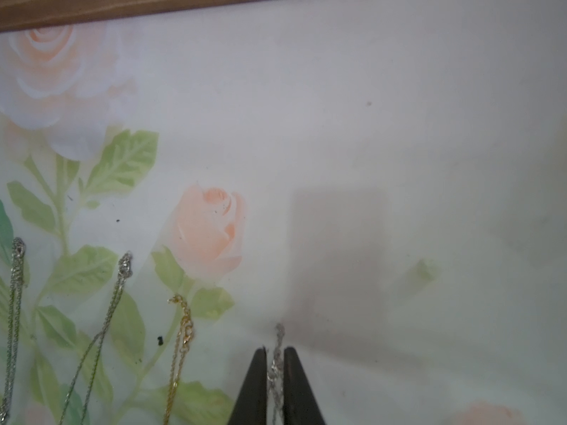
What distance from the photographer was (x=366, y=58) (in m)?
0.108

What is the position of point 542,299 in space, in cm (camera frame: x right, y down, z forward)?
(10.4, 3.3, 9.8)

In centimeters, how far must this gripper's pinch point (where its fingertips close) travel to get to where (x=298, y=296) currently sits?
3.1

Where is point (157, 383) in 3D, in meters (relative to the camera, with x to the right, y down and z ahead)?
(-0.077, 0.097, 0.138)

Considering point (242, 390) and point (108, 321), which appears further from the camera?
point (108, 321)

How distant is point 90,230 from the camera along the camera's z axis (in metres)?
0.142

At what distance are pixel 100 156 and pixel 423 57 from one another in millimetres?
173

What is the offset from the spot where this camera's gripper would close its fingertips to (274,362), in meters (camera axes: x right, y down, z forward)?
(-0.001, 0.019, 0.029)

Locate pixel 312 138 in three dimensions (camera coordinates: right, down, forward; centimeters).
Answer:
(1.3, -3.2, 11.4)

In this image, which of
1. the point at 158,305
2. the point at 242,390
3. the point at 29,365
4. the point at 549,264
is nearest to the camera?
the point at 242,390

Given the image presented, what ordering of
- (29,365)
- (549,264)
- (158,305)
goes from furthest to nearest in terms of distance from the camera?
(29,365) → (158,305) → (549,264)

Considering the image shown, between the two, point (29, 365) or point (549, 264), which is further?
point (29, 365)

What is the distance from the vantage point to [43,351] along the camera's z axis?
0.156 meters

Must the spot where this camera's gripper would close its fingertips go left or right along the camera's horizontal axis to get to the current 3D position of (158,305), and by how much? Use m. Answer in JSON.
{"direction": "left", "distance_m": 0.070}

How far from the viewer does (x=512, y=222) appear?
0.326 ft

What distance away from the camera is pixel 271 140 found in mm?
117

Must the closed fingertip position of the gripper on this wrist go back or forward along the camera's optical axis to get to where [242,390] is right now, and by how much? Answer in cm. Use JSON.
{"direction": "back", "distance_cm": 2.5}

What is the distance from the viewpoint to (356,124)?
0.359 feet

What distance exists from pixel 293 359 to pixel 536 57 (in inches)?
5.44

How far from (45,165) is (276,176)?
15.2 cm

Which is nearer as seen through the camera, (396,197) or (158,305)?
(396,197)

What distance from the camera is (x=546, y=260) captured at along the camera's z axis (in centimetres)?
9.8

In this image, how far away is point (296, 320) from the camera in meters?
0.119

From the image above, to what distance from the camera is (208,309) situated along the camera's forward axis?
0.128 meters

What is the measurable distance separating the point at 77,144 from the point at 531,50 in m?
0.224

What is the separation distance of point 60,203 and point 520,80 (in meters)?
0.242
